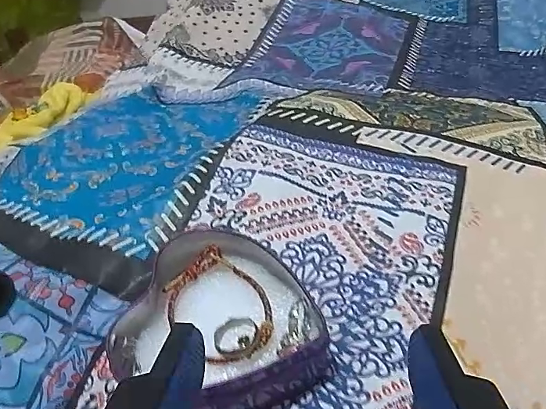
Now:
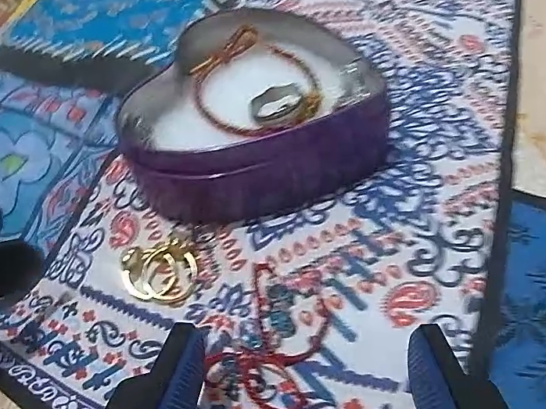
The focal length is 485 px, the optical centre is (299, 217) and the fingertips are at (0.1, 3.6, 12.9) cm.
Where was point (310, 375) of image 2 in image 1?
out of view
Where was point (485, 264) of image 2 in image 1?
out of view
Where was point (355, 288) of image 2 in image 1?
out of view
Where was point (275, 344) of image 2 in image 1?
out of view
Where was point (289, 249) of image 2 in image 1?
out of view
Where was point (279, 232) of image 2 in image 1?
out of view
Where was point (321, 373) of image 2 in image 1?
out of view
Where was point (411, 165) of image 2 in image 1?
[345, 380]
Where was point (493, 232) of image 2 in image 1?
out of view
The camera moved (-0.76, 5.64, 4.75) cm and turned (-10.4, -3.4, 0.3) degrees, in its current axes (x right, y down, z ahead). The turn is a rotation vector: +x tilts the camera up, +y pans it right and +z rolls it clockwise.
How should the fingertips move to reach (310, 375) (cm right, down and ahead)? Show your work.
In image 1: out of view, so can't triangulate
Estimated depth ≈ 12.9 cm
Right of the camera ≈ 0.3 cm
Down from the camera ≈ 4.4 cm
Offset = (right, down, depth) − fingertips = (0.3, 4.4, 12.9) − (0.1, 3.6, 12.9) = (0.2, 0.8, 0.0) cm
Between the fingers? yes
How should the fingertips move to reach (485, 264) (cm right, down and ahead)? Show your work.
In image 1: out of view, so can't triangulate
Estimated depth ≈ 14.5 cm
Right of the camera ≈ 5.9 cm
Down from the camera ≈ 1.5 cm
Offset = (right, down, depth) − fingertips = (5.9, 1.5, 14.5) − (0.1, 3.6, 12.9) = (5.8, -2.1, 1.6) cm
Between the fingers? no
